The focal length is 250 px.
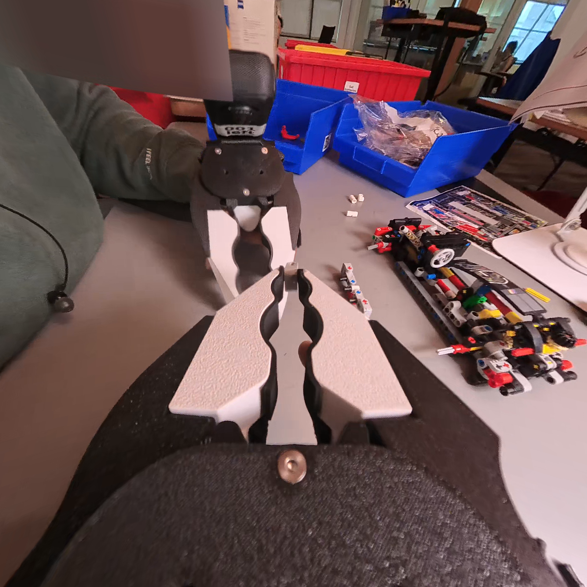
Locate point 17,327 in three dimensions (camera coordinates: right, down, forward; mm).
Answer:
(-214, 26, 191)

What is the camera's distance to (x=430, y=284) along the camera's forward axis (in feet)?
0.904

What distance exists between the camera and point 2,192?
19.5 cm

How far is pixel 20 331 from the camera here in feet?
0.633

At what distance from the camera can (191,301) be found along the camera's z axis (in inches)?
9.64

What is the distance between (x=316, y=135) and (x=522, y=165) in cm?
373.9

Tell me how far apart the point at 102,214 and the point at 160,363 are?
13.93 inches

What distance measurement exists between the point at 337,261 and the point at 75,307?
275mm

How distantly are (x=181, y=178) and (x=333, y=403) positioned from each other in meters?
0.320

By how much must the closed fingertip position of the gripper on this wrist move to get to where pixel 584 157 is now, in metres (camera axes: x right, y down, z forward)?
(1.507, -0.689, 1.125)

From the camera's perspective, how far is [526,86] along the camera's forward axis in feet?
8.132

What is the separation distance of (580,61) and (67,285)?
0.676 meters

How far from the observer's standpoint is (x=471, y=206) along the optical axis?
1.470ft

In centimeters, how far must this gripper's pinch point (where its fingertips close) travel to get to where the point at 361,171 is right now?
43.5

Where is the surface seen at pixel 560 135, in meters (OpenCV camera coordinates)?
(1.585, -0.935, 1.462)

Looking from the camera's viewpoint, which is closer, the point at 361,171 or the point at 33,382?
the point at 33,382

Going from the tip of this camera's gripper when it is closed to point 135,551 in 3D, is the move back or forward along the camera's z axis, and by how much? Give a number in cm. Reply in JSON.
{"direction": "back", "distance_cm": 11.3}

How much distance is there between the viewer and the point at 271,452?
0.169 feet

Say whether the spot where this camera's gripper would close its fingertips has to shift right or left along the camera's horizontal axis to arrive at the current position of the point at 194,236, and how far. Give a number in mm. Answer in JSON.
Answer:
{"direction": "left", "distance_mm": 127}

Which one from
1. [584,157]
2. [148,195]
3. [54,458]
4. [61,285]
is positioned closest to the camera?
[54,458]

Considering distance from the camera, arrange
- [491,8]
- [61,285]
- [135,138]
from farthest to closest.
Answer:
[491,8], [135,138], [61,285]

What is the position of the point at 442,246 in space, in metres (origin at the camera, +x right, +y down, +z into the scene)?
(0.160, -0.051, 0.265)

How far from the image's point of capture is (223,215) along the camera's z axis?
0.215 meters

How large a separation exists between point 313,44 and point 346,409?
1865mm

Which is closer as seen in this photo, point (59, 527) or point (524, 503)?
point (59, 527)

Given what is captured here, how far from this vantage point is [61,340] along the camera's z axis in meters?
0.205

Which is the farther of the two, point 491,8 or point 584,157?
point 491,8
